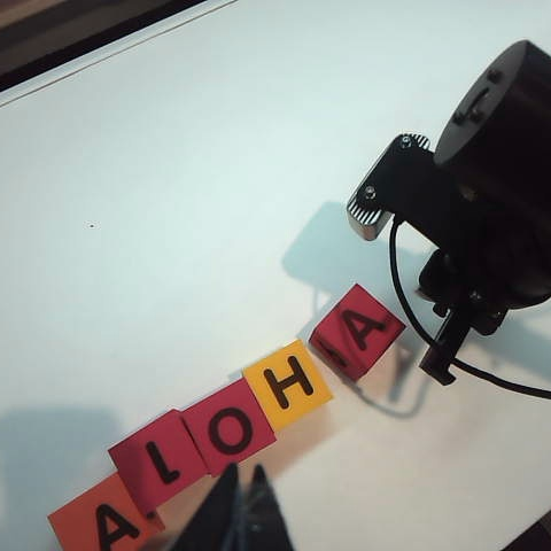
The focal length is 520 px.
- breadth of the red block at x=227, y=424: 5.0 cm
